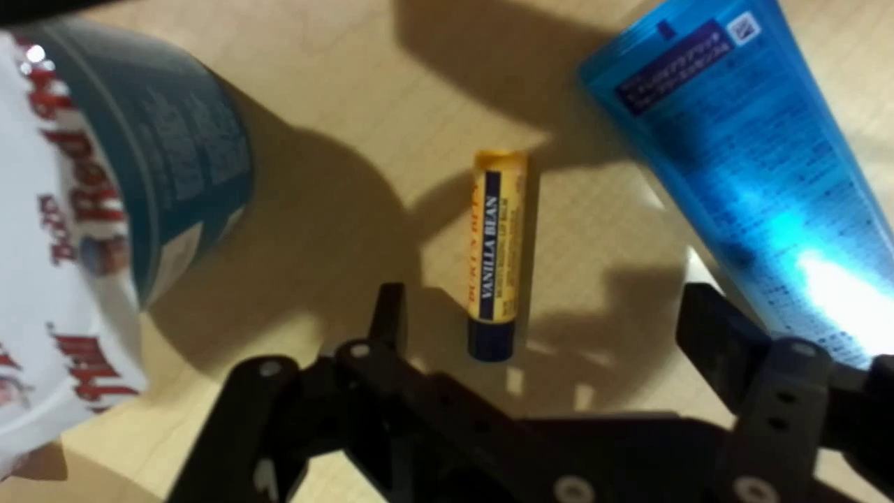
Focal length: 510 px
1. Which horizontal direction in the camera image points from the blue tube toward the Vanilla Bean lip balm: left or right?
left
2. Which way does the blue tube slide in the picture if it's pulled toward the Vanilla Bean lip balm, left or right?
left
